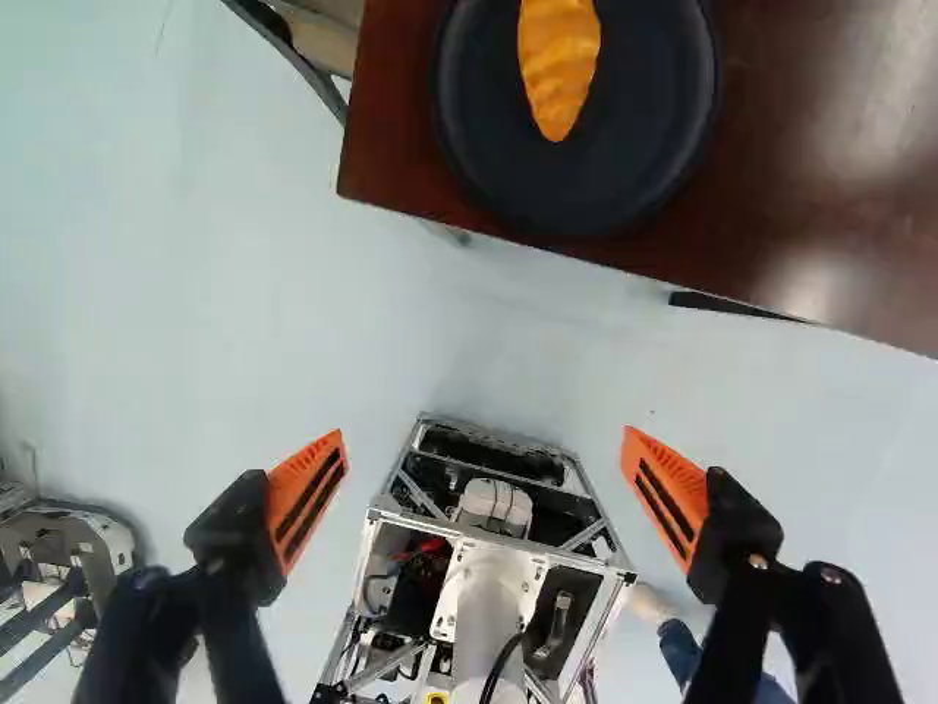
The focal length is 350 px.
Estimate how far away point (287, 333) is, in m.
1.10
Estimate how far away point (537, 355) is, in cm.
108.6
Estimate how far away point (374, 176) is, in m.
0.34
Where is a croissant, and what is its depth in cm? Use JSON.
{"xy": [557, 66], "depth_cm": 27.6}
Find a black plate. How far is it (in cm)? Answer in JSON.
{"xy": [616, 192], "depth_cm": 33.4}
